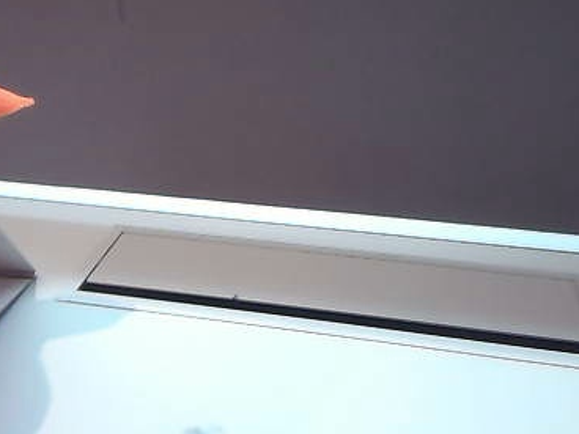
**Question:** please estimate depth for the point at (384, 101)
**Answer:** 56.4 cm

**Question:** please estimate depth for the point at (540, 84)
**Answer:** 54.0 cm

**Question:** please estimate depth for the point at (329, 198)
**Answer:** 61.5 cm

